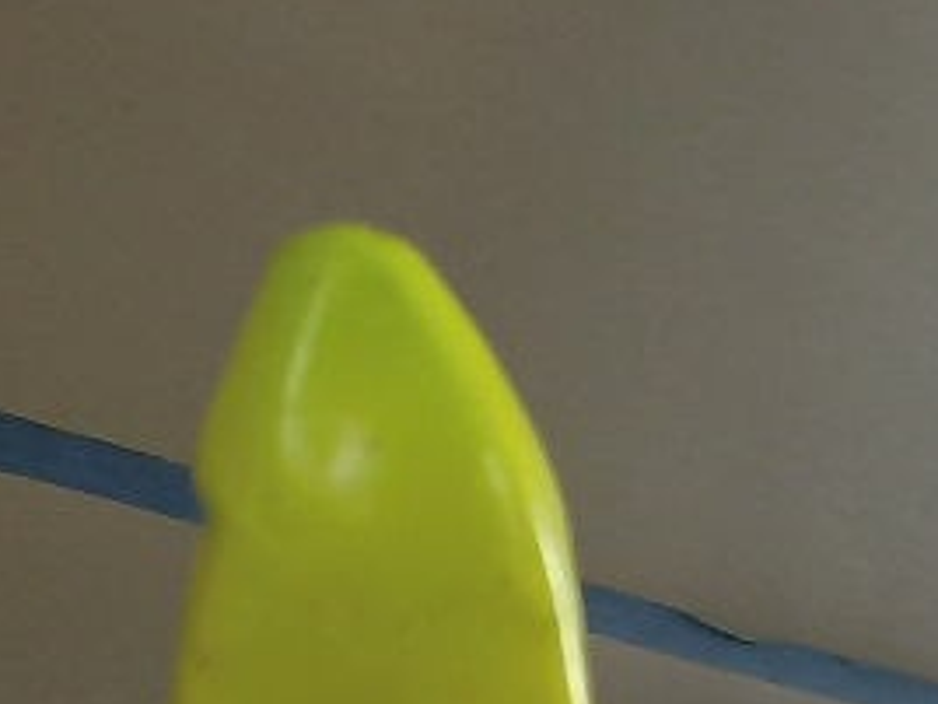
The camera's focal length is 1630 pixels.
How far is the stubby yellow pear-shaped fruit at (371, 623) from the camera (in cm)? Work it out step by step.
Real span ≈ 3.3 cm
Opposite edges: (187, 623), (582, 623)
Apparent span = 582 - 187 = 395 px
Distance from the camera = focal length × real span / apparent span = 1630 × 3.3 / 395 = 13.6 cm
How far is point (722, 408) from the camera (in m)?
0.331
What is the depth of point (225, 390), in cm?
15.1
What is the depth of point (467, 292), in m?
0.310
